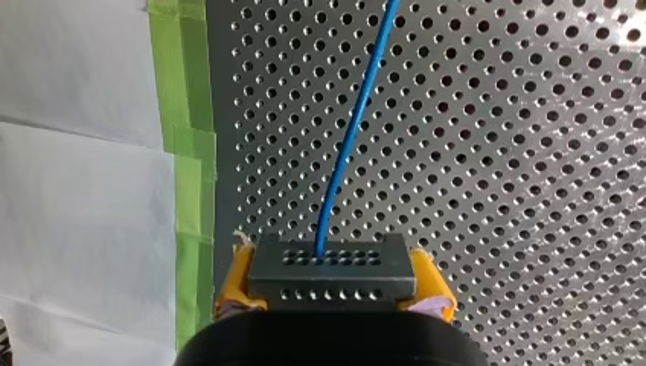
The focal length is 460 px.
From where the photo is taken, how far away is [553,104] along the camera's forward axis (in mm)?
343

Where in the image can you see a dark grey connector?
(331, 264)

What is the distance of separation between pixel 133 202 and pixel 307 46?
0.780ft

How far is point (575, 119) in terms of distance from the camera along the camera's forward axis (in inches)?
13.65

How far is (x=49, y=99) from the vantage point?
0.438m

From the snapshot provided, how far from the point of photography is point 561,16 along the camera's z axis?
1.057ft

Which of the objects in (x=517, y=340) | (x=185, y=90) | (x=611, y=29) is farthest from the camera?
(x=517, y=340)

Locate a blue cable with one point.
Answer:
[358, 121]

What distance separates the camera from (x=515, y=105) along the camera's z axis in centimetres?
34.9

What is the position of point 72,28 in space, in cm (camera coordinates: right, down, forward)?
(-22.0, -14.6, 40.1)

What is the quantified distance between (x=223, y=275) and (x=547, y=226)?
1.003 feet

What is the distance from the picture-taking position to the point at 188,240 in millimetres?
460

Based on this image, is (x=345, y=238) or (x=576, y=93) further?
(x=345, y=238)

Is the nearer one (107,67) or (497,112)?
(497,112)

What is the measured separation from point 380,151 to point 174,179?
19.7 centimetres

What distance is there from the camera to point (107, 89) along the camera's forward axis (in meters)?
0.416

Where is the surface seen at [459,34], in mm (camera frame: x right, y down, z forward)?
(99, -119, 339)

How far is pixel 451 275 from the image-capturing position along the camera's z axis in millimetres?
418

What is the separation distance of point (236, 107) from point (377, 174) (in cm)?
13.4
